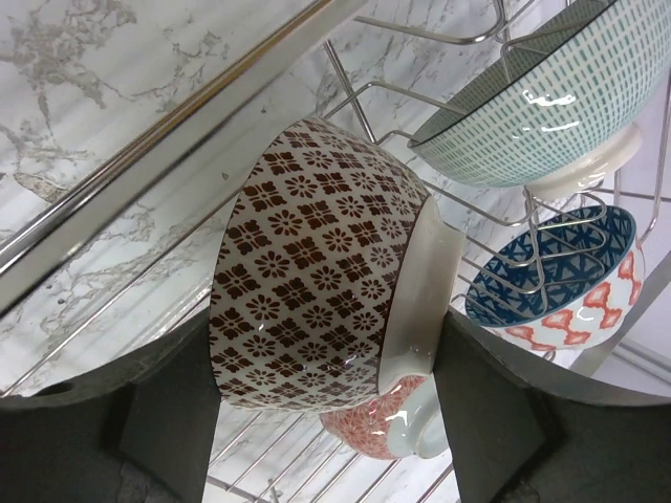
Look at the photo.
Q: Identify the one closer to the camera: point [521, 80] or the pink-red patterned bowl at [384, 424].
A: Point [521, 80]
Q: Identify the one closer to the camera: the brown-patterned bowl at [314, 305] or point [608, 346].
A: The brown-patterned bowl at [314, 305]
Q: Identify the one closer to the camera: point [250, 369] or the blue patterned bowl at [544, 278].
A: Point [250, 369]
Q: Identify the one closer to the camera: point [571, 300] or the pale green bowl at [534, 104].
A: The pale green bowl at [534, 104]
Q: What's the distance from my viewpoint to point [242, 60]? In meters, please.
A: 0.178 m
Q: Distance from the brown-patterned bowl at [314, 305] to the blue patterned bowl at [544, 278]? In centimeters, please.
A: 20.0 cm
